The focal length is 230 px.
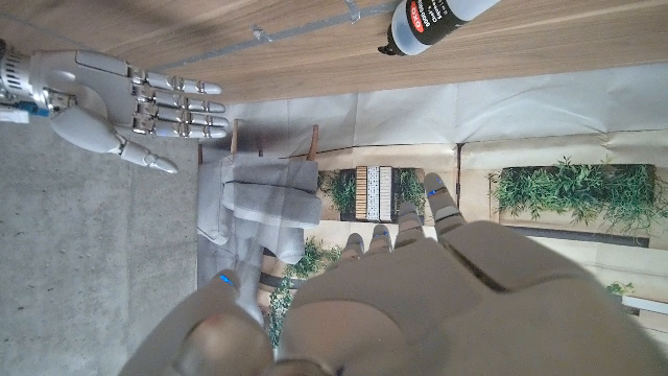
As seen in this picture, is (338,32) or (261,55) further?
(261,55)

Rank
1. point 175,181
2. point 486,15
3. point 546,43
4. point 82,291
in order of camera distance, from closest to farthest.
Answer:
1. point 486,15
2. point 546,43
3. point 82,291
4. point 175,181

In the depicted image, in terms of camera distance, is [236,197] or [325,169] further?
[236,197]

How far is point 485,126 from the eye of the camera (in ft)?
1.637

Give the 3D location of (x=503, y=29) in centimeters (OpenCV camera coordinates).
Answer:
(25.1, -22.1, 33.7)

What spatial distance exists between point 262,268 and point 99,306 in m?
0.503

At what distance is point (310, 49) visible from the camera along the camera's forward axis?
0.431 meters

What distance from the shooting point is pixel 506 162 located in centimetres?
48.0

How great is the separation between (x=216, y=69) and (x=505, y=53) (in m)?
0.588

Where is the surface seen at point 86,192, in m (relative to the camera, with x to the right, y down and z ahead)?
(-0.699, -0.007, 0.664)

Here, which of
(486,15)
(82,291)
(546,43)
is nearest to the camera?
(486,15)

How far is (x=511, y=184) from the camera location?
47.6cm

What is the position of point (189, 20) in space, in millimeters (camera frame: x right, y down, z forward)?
(-227, -259, 374)

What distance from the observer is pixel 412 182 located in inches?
21.74

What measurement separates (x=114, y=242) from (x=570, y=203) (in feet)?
3.806

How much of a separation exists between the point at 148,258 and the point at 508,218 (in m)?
1.051

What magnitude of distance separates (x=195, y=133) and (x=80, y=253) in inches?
25.06

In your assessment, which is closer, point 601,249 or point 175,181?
point 601,249

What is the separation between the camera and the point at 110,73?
0.972 feet

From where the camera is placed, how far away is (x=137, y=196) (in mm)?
760

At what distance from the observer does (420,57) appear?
429 mm

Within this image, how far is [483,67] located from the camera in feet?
1.460

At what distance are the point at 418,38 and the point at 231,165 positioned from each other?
2.298 feet
